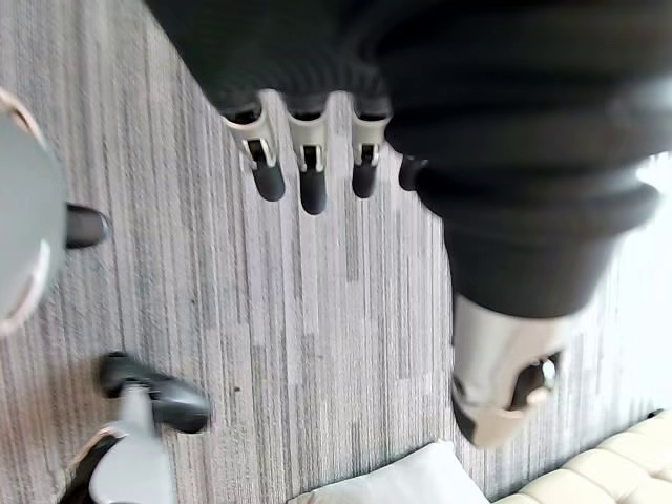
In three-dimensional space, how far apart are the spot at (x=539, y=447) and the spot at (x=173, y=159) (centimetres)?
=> 125.9 centimetres
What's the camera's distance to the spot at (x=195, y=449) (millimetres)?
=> 550 millimetres
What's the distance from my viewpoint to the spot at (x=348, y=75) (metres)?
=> 0.073 metres
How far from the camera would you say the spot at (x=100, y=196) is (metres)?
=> 0.473 metres
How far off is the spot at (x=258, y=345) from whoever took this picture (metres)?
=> 0.587 metres
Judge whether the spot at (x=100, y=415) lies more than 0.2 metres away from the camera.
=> yes
